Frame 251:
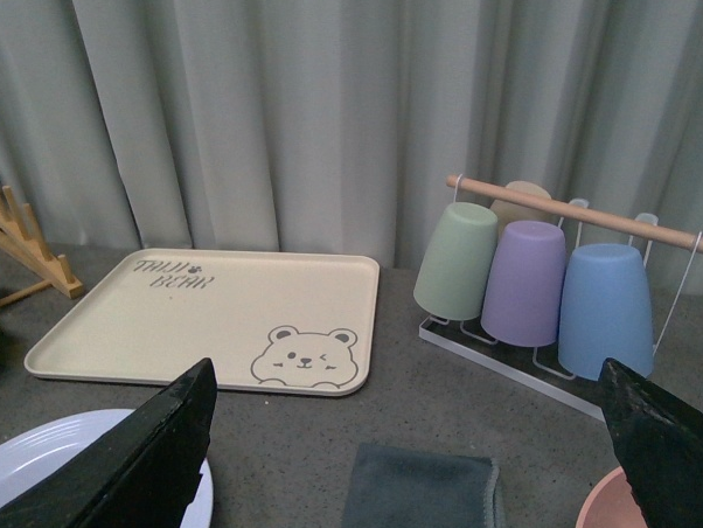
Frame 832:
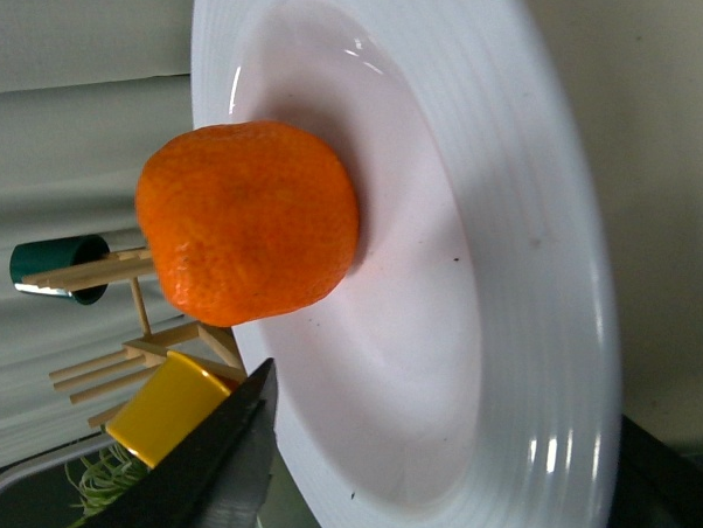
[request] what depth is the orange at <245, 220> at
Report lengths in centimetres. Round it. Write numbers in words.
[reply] thirteen centimetres
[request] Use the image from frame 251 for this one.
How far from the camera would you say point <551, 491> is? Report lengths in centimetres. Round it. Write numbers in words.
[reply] thirty-seven centimetres
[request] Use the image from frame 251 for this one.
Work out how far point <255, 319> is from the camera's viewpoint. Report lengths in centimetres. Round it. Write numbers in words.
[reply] fifty-eight centimetres
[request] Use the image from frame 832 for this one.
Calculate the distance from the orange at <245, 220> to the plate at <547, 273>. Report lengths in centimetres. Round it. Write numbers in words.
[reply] eight centimetres
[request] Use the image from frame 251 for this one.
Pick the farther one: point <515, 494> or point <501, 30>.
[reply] point <501, 30>
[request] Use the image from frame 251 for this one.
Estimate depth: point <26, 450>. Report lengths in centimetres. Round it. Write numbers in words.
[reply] forty centimetres
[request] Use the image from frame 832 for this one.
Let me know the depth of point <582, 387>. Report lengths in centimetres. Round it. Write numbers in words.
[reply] seven centimetres
